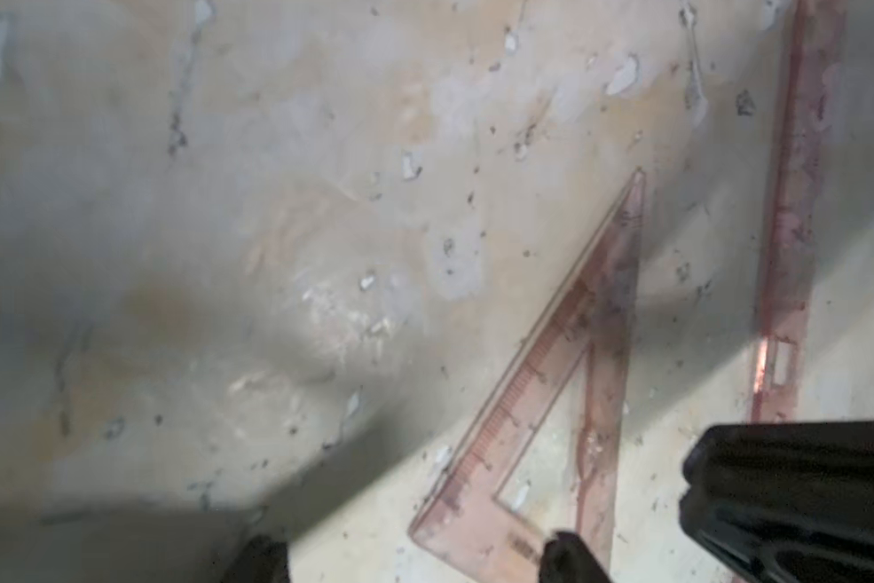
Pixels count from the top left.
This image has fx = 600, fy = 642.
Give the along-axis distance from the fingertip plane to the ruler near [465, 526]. 0.8 in
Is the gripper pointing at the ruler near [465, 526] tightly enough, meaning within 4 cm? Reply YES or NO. YES
